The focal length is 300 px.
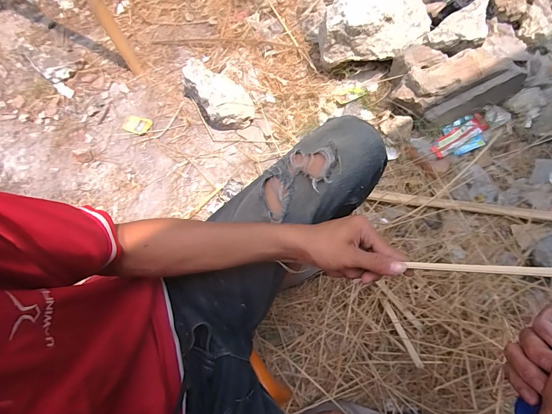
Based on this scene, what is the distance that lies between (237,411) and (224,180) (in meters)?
0.690

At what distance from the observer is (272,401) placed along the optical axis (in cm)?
46.7

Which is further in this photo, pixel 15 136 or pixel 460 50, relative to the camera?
pixel 15 136

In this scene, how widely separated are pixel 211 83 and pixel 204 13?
1.554ft

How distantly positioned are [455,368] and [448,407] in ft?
0.260

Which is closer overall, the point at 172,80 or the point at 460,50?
the point at 460,50

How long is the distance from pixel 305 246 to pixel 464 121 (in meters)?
0.852

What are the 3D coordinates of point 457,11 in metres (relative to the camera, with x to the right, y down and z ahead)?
(0.588, -0.631, 0.981)

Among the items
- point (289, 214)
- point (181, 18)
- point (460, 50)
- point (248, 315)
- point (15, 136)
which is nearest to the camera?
point (289, 214)

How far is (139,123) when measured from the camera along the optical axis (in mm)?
1101

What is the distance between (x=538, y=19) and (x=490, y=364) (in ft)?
3.582

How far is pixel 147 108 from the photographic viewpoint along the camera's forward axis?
1.134 m

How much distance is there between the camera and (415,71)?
2.925ft

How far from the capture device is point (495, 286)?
756mm

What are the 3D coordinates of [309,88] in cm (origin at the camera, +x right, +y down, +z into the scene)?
(12.4, -43.6, 111.4)

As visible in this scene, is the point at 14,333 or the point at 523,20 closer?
the point at 14,333

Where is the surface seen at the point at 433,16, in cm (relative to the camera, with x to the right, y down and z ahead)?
(54.9, -66.3, 105.6)

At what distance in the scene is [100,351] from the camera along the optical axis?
319 millimetres

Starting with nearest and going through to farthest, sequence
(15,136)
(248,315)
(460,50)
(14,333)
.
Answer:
(14,333) → (248,315) → (460,50) → (15,136)

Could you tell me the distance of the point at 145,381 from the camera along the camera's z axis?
372mm

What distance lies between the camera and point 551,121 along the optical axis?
2.960ft

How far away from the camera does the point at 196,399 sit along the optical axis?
16.78 inches

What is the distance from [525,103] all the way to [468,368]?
786mm
